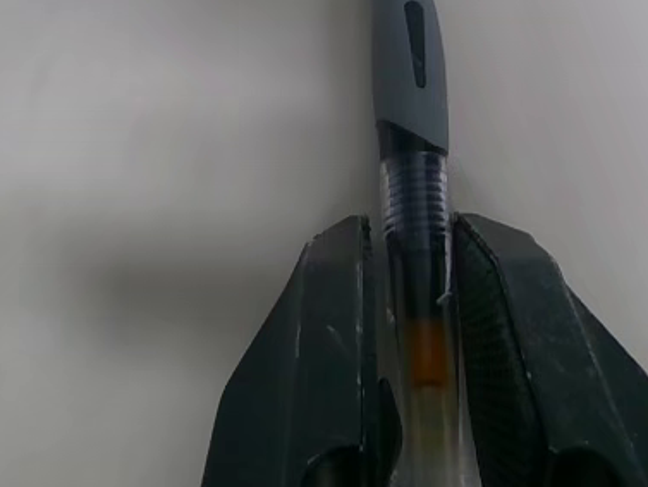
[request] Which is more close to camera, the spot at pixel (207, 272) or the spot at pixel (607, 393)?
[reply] I'd say the spot at pixel (607, 393).
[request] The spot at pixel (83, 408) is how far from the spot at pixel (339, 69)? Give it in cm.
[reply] Close to 6.4 cm.
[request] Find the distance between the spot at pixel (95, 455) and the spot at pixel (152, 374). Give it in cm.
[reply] Straight line: 1.3 cm.
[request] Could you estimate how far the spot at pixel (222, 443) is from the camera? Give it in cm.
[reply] Somewhere near 6.4 cm.
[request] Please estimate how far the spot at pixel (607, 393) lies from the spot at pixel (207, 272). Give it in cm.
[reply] ~5.9 cm
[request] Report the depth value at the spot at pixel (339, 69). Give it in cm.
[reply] Estimated at 10.9 cm.
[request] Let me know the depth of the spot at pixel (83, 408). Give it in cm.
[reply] The spot at pixel (83, 408) sits about 9.8 cm away.
